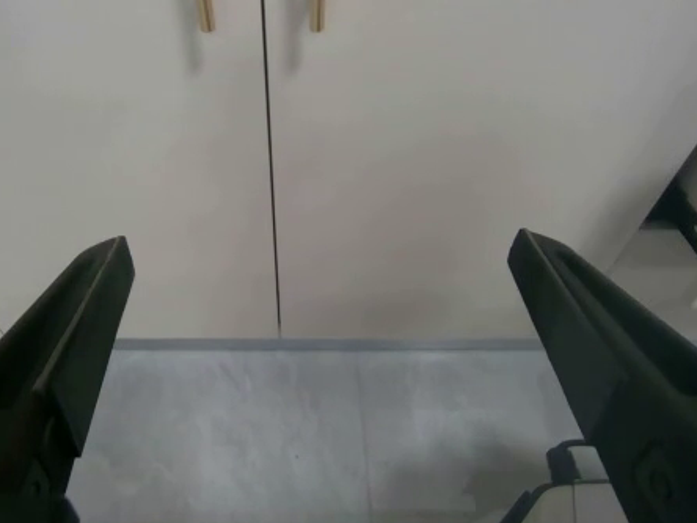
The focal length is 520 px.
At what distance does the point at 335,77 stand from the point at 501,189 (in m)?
0.20

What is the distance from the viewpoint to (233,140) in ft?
1.45

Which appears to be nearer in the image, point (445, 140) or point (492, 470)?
point (445, 140)

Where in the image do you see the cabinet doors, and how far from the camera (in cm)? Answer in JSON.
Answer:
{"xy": [280, 142], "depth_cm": 44.7}

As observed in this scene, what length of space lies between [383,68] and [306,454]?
0.50 metres

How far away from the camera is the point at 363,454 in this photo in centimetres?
69.1

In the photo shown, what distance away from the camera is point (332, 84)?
0.41 m

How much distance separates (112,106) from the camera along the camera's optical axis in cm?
40.6

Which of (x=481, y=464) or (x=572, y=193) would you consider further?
(x=481, y=464)

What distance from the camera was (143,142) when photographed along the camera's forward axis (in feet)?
1.42

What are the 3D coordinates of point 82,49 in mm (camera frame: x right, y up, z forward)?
(-202, 161, 370)

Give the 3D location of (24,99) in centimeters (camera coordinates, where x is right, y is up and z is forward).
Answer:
(-26.5, 13.3, 39.3)

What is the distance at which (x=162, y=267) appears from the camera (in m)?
0.56

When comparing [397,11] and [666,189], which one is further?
[666,189]

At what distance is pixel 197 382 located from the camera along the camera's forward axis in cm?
73.1

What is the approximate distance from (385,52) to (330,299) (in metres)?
0.30

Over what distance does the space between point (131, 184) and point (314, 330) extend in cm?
30.6

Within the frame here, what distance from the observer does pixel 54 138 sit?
0.42 metres
